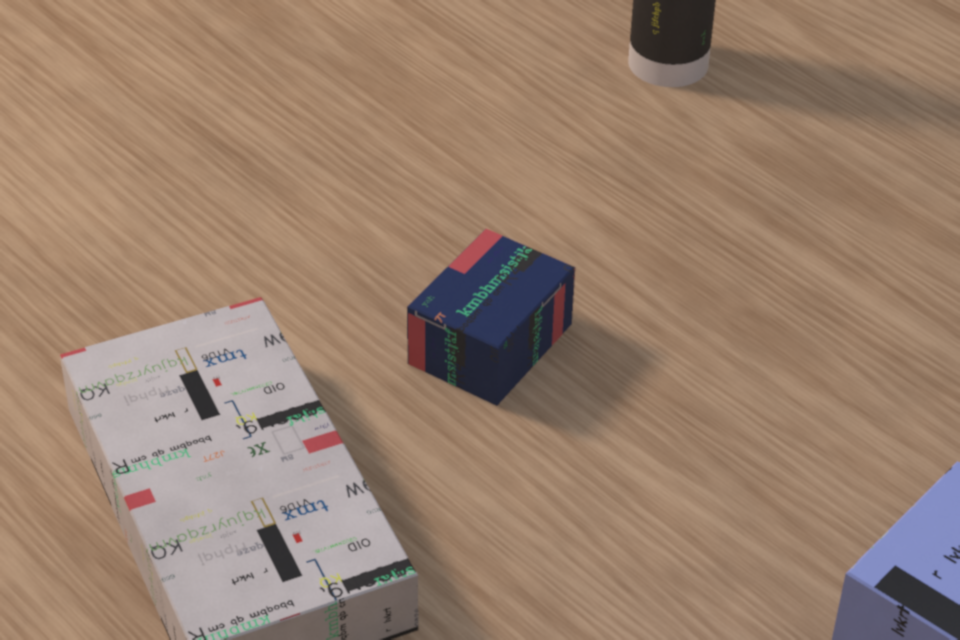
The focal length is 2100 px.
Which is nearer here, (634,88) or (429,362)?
(429,362)

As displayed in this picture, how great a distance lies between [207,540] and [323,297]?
7.61 inches

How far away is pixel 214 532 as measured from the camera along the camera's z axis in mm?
854

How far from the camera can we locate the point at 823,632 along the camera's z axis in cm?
86.7

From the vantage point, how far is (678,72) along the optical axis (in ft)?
3.718

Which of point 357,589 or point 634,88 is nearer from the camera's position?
point 357,589

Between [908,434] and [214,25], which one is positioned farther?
[214,25]

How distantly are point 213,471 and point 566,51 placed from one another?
389 millimetres

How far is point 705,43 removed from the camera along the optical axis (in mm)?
1130

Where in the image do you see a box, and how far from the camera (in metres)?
(237, 485), 0.873 metres

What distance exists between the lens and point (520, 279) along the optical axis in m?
0.967

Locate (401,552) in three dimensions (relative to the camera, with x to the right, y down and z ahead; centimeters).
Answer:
(-3.2, 9.4, 84.7)

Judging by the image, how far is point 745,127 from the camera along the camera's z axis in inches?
43.89

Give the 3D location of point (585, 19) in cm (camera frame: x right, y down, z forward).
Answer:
(6.0, -17.0, 118.5)

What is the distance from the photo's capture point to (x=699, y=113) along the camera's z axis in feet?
3.684

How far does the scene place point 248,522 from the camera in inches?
33.77

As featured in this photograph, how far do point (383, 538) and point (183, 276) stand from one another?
0.745 ft

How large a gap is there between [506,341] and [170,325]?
0.496 ft
